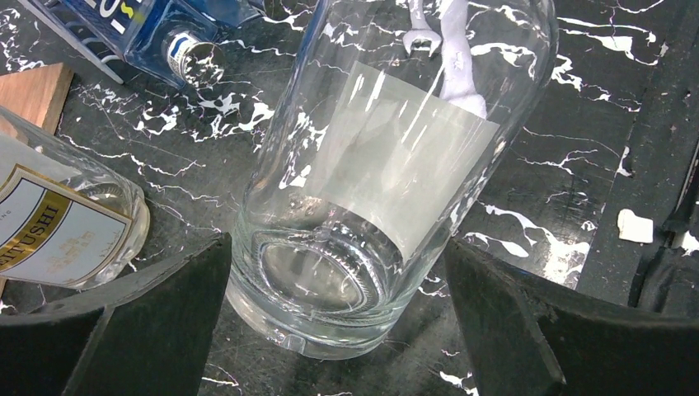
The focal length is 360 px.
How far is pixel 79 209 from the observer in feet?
0.675

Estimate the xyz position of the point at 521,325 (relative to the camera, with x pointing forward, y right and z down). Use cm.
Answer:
(8.8, 4.4, 3.1)

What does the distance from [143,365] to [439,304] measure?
157 mm

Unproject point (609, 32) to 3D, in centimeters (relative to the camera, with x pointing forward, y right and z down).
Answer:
(24.4, 18.5, -11.7)

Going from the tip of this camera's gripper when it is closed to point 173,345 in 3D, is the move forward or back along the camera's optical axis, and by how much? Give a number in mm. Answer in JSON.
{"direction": "back", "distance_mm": 50}

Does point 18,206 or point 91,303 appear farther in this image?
point 18,206

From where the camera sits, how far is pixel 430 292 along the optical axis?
20.5 cm

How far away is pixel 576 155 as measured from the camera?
21.7cm

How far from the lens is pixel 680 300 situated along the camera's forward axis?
181 millimetres

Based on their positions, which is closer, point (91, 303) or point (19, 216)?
point (91, 303)

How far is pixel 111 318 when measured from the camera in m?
0.073

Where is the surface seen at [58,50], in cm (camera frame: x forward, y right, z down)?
(37.5, -30.4, -16.1)

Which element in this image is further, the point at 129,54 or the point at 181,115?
the point at 181,115

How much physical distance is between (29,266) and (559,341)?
0.255 metres

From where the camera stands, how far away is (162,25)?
0.810ft

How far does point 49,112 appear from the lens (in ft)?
1.059

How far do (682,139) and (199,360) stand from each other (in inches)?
11.15

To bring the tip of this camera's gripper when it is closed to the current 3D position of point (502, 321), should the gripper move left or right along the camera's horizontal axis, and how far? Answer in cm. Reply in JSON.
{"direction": "right", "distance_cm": 4.7}

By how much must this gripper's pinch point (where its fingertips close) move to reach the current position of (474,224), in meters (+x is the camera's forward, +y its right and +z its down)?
(0.065, 0.081, -0.004)

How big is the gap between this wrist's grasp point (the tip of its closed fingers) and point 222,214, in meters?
0.135

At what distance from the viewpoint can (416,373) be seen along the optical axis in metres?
0.191

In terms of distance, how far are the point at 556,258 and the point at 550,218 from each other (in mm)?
24

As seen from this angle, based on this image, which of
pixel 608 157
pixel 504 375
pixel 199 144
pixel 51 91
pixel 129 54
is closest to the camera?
pixel 504 375

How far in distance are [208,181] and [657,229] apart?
29.0cm

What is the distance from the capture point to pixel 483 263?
11.2cm

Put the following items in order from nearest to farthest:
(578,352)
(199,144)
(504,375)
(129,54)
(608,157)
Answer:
(578,352)
(504,375)
(608,157)
(129,54)
(199,144)

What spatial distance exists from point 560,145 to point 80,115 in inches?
15.72
